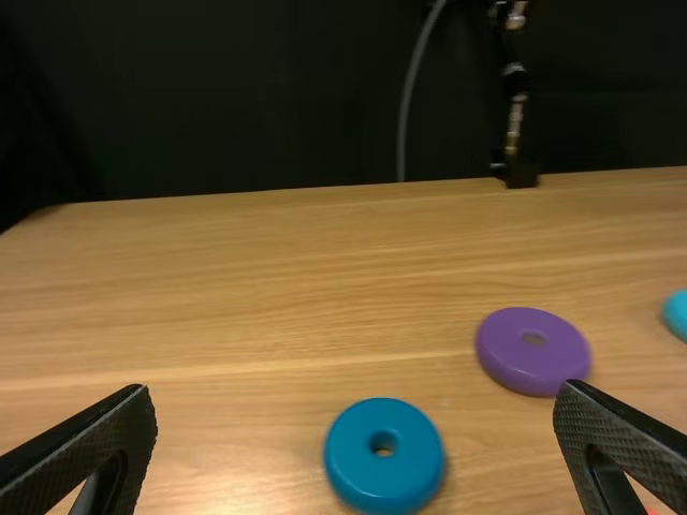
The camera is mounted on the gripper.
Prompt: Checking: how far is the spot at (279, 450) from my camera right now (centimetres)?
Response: 24.6 centimeters.

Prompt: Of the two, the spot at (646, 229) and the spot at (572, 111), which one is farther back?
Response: The spot at (572, 111).

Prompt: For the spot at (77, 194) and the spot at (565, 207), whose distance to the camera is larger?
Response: The spot at (77, 194).

